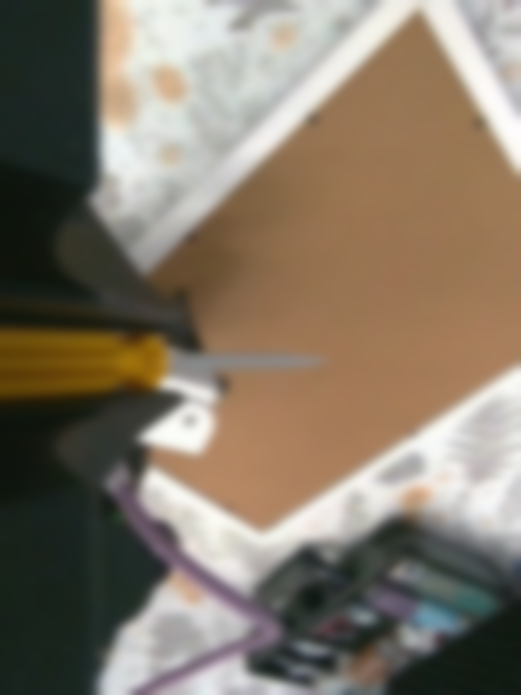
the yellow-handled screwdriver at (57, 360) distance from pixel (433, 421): 494 millimeters
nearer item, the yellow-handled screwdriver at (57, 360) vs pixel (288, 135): The yellow-handled screwdriver at (57, 360)
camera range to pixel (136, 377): 122 millimeters
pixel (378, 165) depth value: 386 millimeters
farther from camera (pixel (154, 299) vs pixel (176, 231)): Pixel (176, 231)
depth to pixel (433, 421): 537 millimeters
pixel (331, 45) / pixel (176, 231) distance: 161 millimeters
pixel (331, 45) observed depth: 347 millimeters
